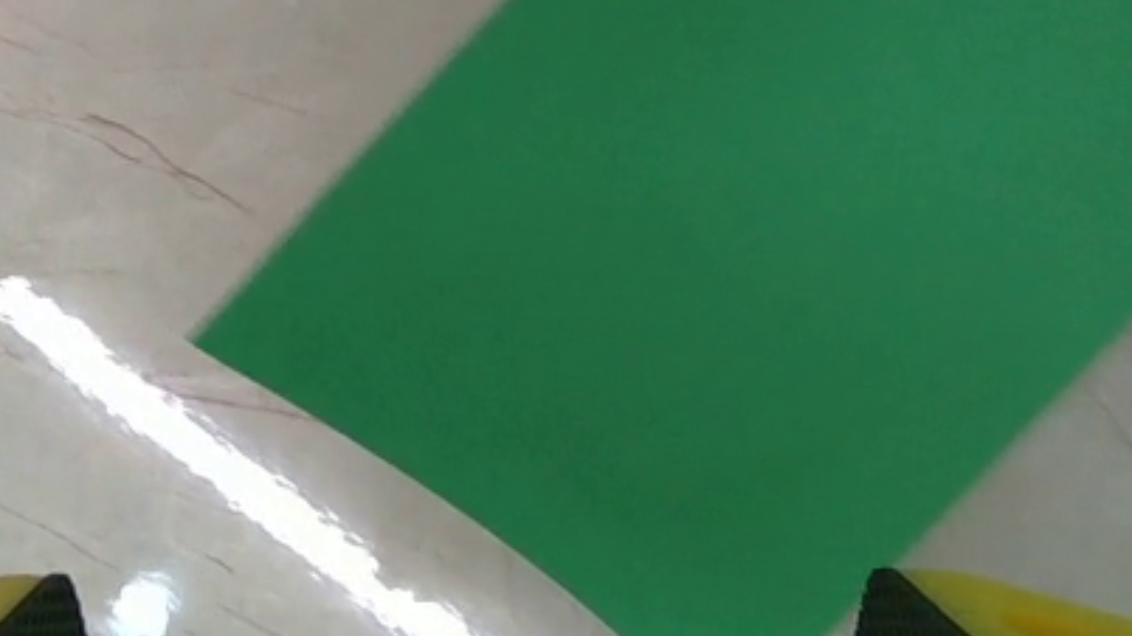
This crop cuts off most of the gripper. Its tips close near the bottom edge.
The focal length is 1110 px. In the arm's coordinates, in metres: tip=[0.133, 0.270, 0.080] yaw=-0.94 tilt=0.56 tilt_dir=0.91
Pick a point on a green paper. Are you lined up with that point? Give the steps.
Green paper: pixel (894, 80)
Where the gripper would land: (548, 485)
Gap right in the picture ≈ 0.050 m
Gap up in the picture ≈ 0.059 m
Picture right, in the arm's axes = (cos(yaw), sin(yaw)) = (cos(-0.94), sin(-0.94)) = (0.590, -0.808)
Picture up, in the arm's axes = (-sin(yaw), cos(yaw)) = (0.808, 0.590)
Move = gap right * picture right + gap up * picture up = 0.050 * (0.590, -0.808) + 0.059 * (0.808, 0.590) = (0.077, -0.006) m
Goal = tip + move = (0.133, 0.270) + (0.077, -0.006) = (0.210, 0.264) m
Length of the move = sqrt(0.077^2 + (-0.006)^2) = 0.077 m
Lined up (within 0.02 m)? 0.077 >= 0.02, so no
